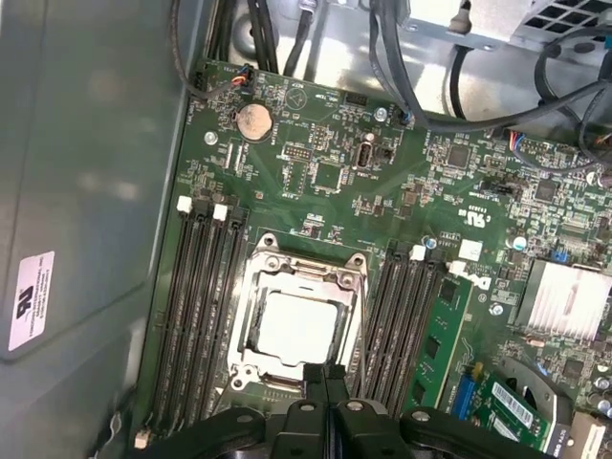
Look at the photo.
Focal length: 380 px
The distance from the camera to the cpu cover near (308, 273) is 8.9 in.
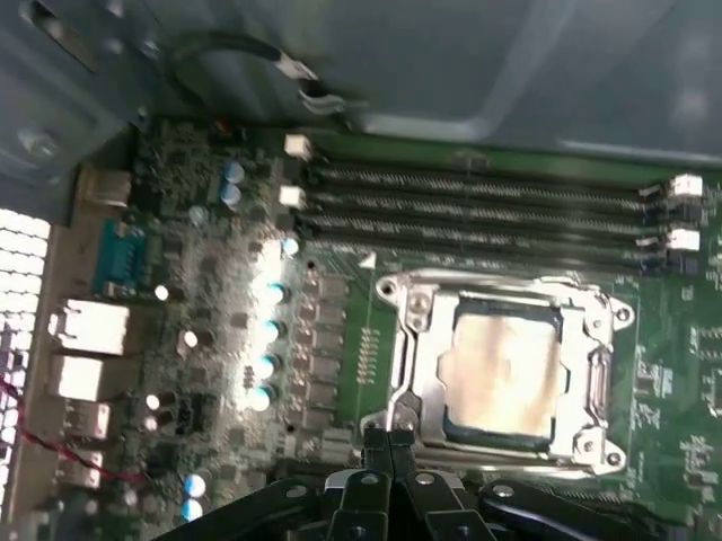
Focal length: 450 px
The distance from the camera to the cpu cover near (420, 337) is 6.8 in.
